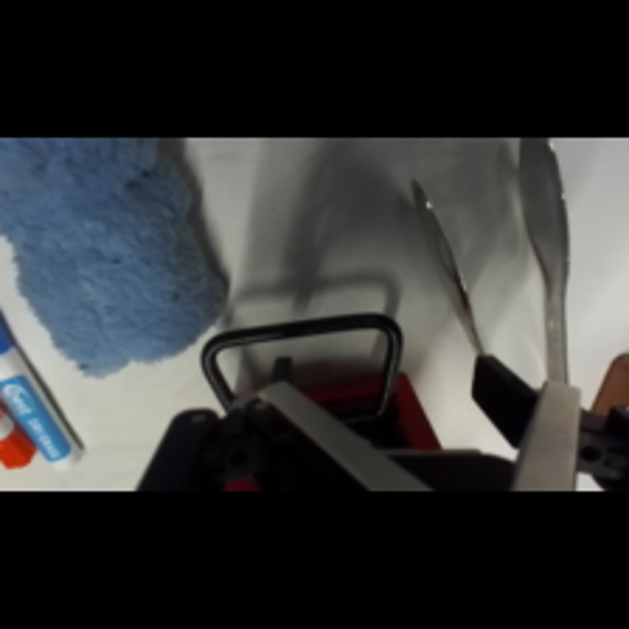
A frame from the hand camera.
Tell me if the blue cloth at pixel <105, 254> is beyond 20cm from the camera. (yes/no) no
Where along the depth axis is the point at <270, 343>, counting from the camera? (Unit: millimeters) Around 208mm.
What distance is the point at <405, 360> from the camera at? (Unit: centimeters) The point at <405, 360> sits about 22.0cm away.
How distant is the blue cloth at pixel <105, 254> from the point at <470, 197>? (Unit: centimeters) About 16.7cm.
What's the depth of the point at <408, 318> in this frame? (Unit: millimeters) I'd say 204mm.
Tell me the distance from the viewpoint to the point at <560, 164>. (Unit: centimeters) The camera is 16.5cm from the point at <560, 164>.
